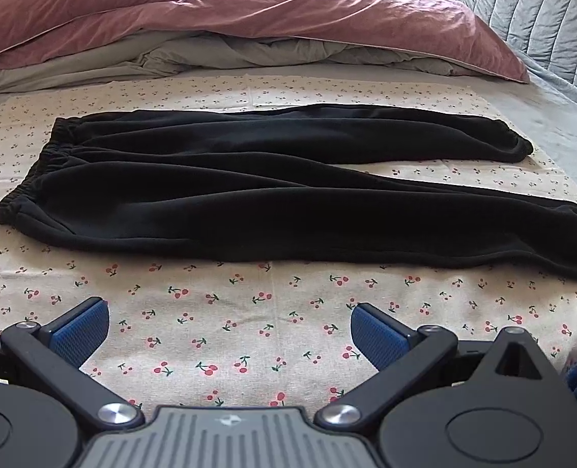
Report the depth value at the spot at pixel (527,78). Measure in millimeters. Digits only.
994
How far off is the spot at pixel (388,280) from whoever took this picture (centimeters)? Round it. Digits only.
37
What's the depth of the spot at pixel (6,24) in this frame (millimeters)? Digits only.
666
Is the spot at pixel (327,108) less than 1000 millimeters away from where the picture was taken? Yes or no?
Yes.
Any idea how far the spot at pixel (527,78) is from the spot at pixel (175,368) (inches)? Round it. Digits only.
51
